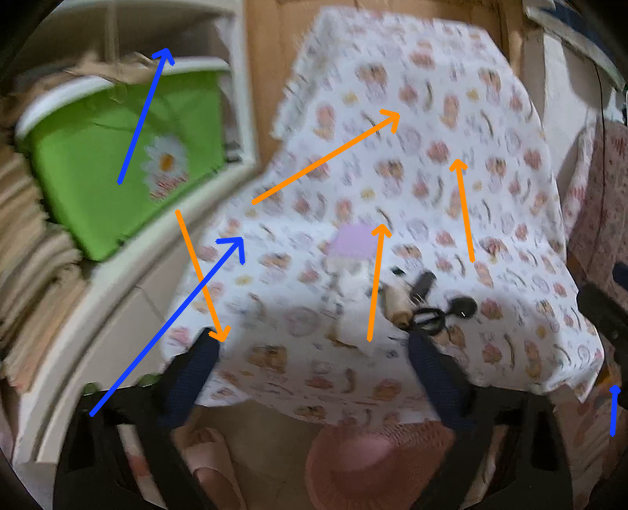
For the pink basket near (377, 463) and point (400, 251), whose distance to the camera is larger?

the pink basket near (377, 463)

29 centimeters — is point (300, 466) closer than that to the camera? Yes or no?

no

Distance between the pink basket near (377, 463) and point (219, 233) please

about 57.7 centimeters

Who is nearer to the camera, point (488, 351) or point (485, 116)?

point (488, 351)

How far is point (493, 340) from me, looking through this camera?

about 18.3 centimeters

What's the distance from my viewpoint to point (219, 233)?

about 34.3 centimeters

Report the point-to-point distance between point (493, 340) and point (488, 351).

about 1.7 centimeters

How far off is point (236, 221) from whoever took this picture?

about 35.2 centimeters

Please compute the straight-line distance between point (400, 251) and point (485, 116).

about 23.2 centimeters

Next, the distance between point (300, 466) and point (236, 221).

about 53.6 centimeters

